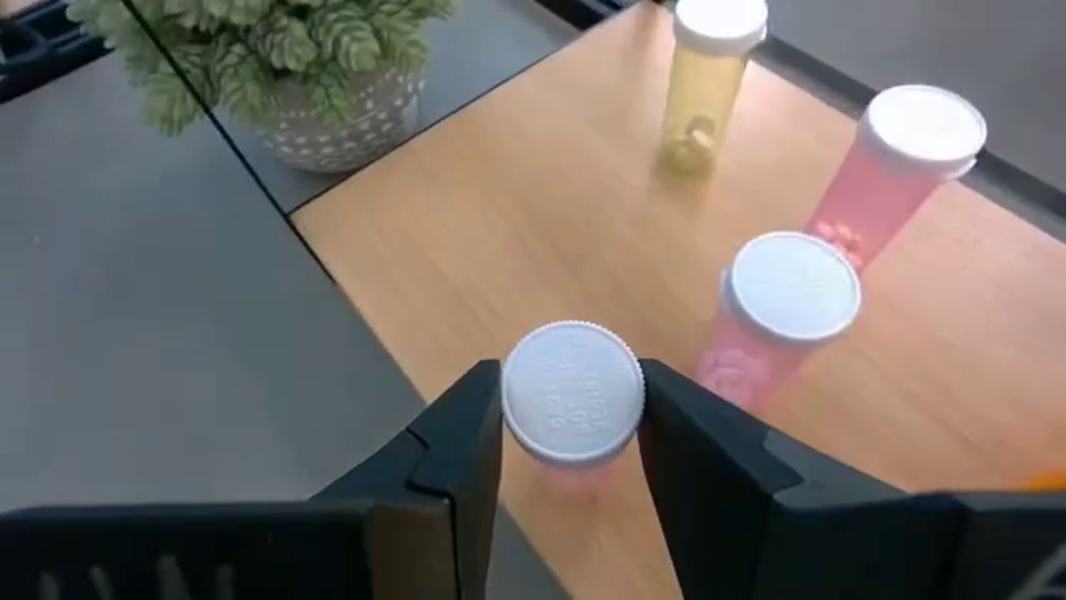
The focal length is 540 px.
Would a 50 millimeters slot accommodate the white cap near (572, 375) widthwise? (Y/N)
Y

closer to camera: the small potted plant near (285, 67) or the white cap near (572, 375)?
I'd say the white cap.

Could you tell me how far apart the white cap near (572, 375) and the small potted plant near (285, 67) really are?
The distance is about 18.1 centimeters.

